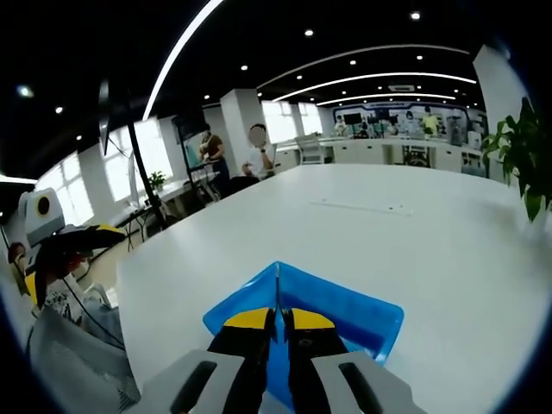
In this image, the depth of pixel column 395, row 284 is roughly 20.4 centimetres.
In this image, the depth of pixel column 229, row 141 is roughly 406.2 centimetres.
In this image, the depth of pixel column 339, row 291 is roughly 16.8 centimetres.
